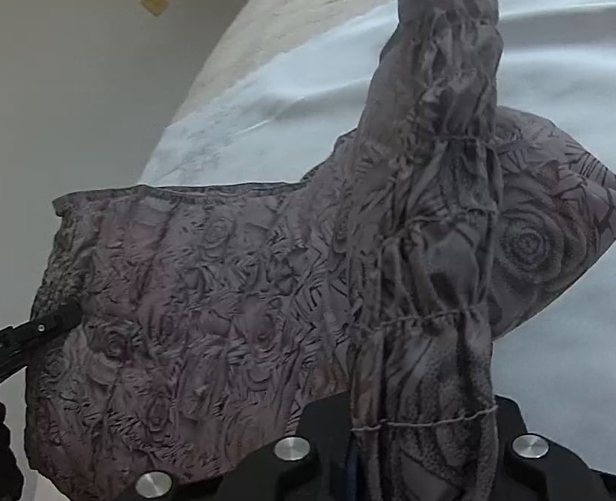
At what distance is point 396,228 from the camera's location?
9.3 centimetres

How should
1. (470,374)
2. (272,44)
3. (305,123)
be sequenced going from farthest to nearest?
(272,44) → (305,123) → (470,374)

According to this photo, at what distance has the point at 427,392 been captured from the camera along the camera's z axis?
7.9 centimetres

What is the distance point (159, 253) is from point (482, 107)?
276mm

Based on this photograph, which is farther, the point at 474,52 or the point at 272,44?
the point at 272,44

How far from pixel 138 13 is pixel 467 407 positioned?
170.7 cm

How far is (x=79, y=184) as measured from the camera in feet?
4.230

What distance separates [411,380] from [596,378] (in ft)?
0.517

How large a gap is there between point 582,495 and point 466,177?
6.7cm

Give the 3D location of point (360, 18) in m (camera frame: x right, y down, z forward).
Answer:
(0.057, -0.303, 0.548)

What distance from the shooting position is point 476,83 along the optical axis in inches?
3.76

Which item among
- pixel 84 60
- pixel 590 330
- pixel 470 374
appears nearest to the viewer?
pixel 470 374

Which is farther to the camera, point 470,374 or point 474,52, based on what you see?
point 474,52

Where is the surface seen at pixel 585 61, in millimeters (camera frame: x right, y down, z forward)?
(192, -137, 265)

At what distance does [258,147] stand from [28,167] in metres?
1.014

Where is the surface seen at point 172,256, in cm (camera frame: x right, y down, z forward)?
(-9.6, 0.5, 31.6)

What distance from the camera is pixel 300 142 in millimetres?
474

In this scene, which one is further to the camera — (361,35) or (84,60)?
(84,60)

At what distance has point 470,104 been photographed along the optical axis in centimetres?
9.5

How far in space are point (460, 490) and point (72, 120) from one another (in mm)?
1491

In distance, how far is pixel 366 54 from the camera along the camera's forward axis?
18.89 inches

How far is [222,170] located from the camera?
588mm

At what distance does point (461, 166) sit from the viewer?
93 mm
